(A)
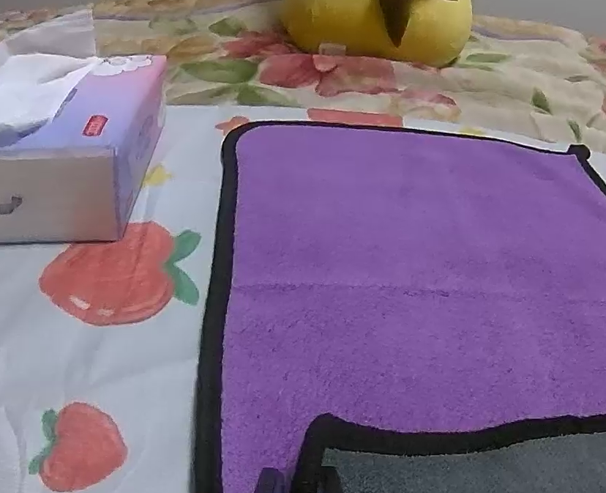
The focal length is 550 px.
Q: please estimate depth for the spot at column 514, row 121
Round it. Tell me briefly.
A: The depth is 54cm.
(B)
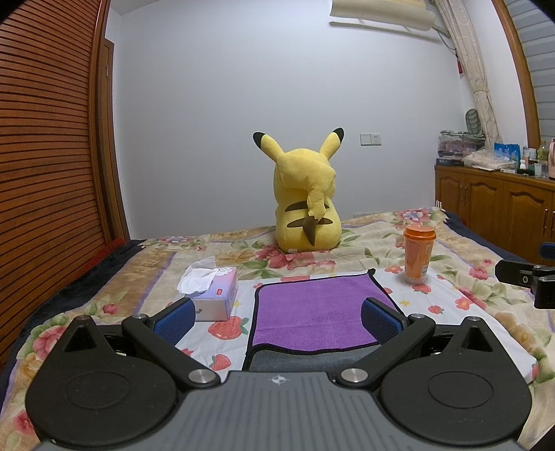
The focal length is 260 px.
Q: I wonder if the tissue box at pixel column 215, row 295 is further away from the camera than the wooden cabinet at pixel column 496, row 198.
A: No
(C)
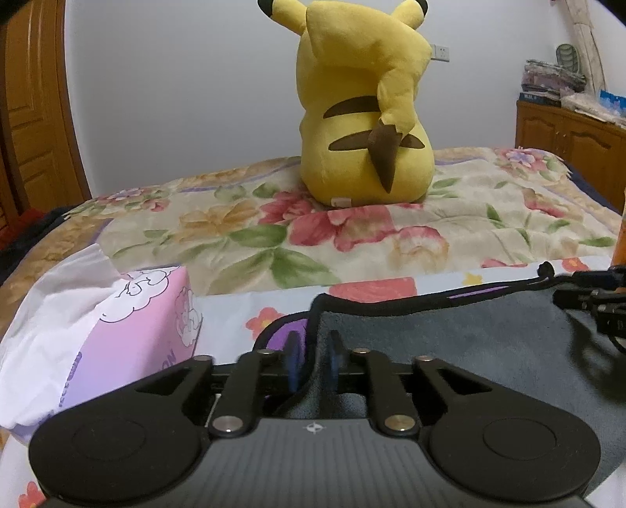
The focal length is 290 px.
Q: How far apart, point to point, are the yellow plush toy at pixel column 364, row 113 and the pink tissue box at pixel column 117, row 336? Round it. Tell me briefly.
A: ~42cm
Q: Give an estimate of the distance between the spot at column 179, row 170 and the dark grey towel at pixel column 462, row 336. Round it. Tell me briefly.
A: I get 155cm.
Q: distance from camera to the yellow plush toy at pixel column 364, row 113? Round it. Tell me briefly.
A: That's 39cm.
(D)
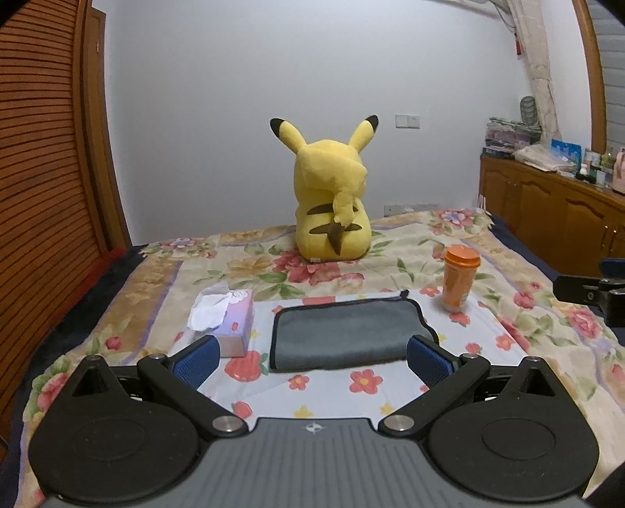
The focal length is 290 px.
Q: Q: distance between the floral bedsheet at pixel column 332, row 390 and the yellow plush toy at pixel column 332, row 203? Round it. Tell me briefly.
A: 56cm or so.
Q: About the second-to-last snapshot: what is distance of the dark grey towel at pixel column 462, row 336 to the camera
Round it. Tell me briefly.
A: Estimated at 19cm.
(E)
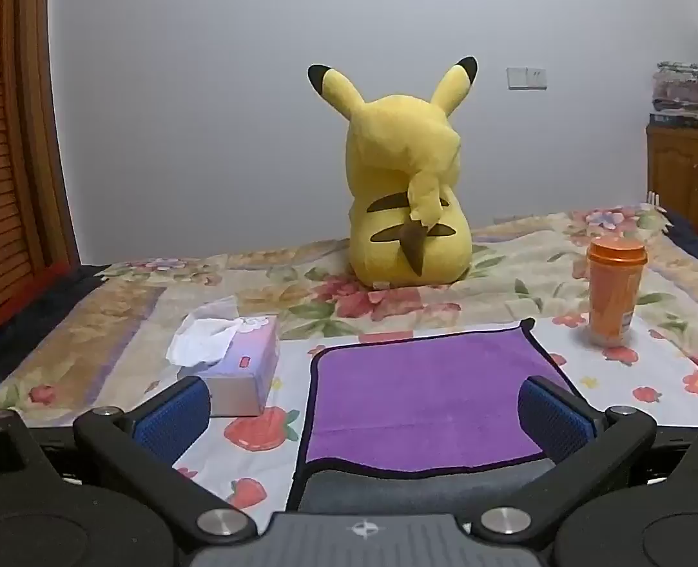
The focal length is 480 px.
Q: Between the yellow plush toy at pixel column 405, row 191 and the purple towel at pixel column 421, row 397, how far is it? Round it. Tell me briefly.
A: Looks like 46cm.
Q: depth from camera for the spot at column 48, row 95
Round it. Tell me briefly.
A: Maybe 164cm.
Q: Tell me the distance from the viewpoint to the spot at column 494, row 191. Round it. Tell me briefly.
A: Looks like 191cm.
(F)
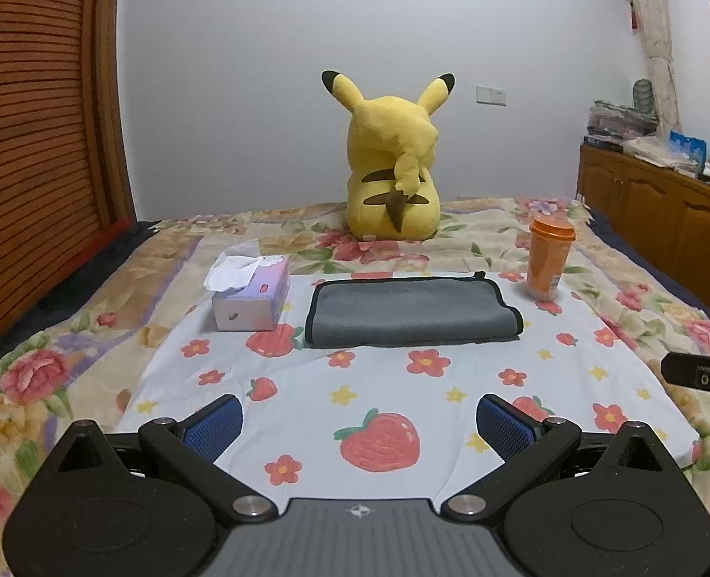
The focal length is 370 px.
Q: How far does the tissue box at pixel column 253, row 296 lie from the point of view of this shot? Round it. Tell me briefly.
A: 50cm, roughly.
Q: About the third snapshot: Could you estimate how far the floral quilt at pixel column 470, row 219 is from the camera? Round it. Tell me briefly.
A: I'd say 41cm.
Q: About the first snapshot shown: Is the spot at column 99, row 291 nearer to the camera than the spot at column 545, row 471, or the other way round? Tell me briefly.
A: The spot at column 545, row 471.
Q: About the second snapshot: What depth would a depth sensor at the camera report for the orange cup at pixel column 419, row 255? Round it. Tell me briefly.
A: Its depth is about 55cm.
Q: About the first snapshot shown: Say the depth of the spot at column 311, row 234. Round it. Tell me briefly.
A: About 29cm.
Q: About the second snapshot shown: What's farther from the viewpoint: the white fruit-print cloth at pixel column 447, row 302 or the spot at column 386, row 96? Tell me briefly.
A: The spot at column 386, row 96 is the more distant one.
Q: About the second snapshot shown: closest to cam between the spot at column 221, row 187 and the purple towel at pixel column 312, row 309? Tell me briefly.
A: The purple towel at pixel column 312, row 309, it seems.
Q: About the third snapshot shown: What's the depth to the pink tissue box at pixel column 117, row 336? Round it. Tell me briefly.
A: The pink tissue box at pixel column 117, row 336 sits about 13cm away.
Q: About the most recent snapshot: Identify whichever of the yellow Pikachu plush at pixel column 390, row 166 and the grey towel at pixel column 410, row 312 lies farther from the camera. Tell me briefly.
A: The yellow Pikachu plush, I'd say.
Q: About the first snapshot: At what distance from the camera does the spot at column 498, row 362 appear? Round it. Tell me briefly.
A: Approximately 23cm.
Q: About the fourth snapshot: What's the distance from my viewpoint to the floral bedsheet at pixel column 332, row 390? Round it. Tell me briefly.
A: Maybe 44cm.
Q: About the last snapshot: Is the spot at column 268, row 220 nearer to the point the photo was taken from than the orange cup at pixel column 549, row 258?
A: No
